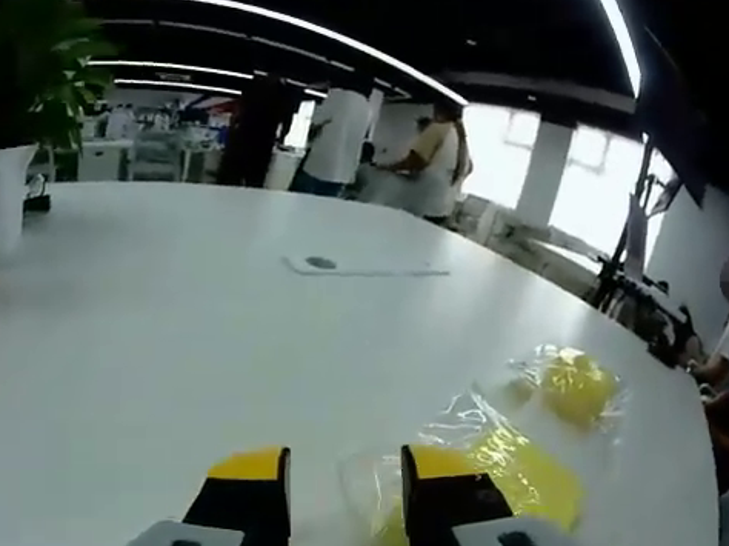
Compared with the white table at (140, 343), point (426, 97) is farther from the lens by five hundred fifty centimetres.
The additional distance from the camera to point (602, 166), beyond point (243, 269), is three hundred thirty centimetres.
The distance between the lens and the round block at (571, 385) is twenty-four centimetres.
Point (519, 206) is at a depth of four hundred sixty-seven centimetres.
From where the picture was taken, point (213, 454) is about thirteen centimetres away.
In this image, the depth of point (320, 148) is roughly two hundred eighteen centimetres.
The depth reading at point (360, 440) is seventeen centimetres.
